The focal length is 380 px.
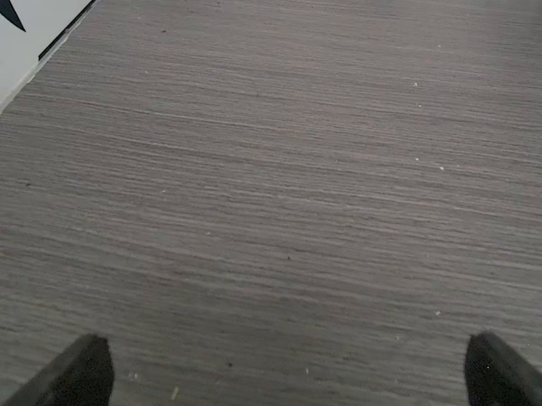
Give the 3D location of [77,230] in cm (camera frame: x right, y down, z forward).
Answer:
(-10.2, 1.2, 20.7)

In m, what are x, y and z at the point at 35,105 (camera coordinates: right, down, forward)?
(-0.161, -0.063, 0.255)

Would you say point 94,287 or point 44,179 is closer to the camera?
point 94,287

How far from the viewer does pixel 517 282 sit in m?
0.190

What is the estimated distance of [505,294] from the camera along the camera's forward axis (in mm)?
187

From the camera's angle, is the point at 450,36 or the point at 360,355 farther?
the point at 450,36

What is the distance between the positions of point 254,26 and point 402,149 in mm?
165

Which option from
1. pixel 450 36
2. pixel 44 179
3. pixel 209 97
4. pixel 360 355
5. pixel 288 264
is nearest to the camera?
pixel 360 355

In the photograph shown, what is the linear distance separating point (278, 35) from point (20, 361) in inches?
10.19

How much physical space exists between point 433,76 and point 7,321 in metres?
0.295

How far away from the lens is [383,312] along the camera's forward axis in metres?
0.183

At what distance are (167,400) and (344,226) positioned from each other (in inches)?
4.34

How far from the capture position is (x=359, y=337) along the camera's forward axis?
0.580 feet

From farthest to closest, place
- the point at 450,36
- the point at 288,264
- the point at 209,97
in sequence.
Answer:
the point at 450,36 → the point at 209,97 → the point at 288,264

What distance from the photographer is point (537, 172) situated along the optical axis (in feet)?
0.737

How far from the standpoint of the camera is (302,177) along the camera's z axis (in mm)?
224

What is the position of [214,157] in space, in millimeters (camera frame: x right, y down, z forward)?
(-34, -27, 233)

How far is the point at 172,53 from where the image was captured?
0.950 feet

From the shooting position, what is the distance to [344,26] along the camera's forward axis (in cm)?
31.0

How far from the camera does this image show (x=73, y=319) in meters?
0.182

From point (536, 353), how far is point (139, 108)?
25.4 cm

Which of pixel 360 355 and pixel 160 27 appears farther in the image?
pixel 160 27

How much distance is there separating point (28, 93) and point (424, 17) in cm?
32.6
